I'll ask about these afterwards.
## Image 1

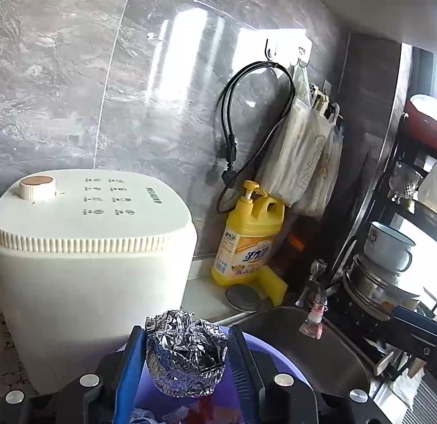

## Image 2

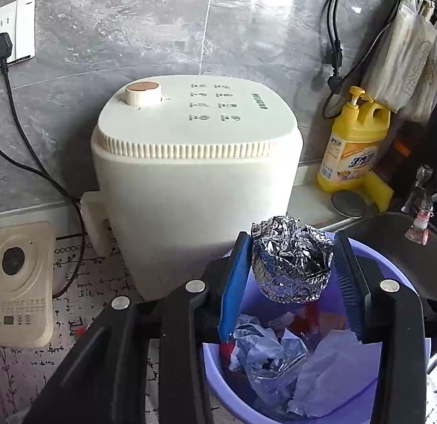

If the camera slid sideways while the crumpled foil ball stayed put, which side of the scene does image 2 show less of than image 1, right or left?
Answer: Right
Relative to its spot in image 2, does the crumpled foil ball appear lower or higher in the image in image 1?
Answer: Lower
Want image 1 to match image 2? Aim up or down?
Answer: Down
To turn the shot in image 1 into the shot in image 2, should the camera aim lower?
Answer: Yes
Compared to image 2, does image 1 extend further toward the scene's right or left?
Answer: Right
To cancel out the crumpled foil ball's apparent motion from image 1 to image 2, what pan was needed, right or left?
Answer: Right
